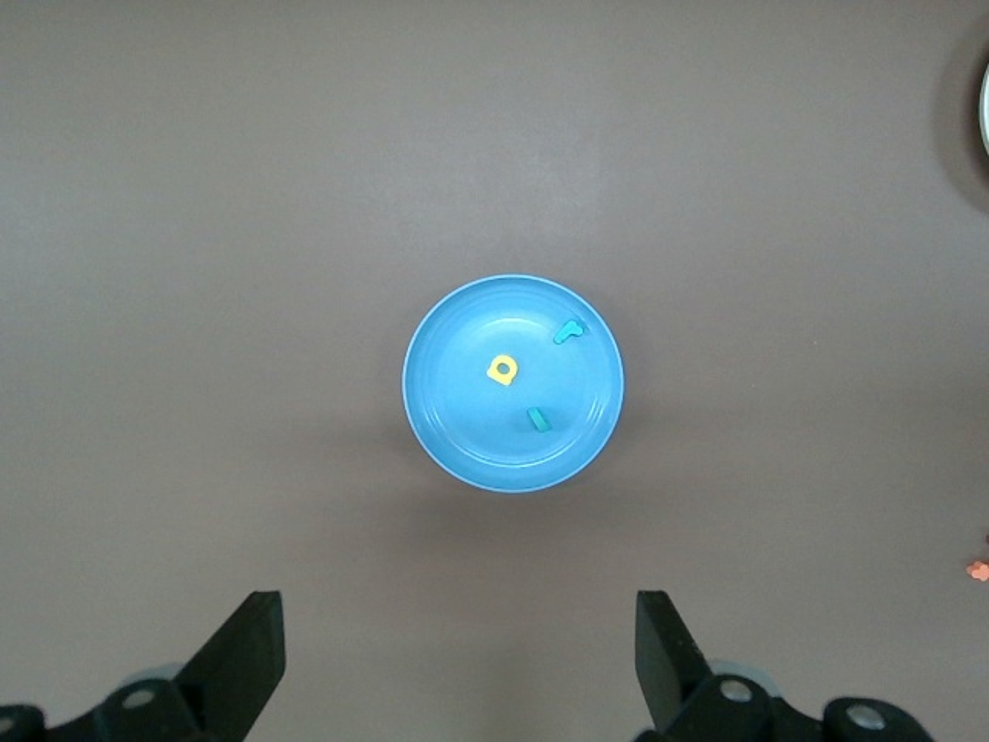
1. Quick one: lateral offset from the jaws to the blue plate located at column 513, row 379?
Right: 2.3 centimeters.
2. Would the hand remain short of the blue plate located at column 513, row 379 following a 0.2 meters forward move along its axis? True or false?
True.
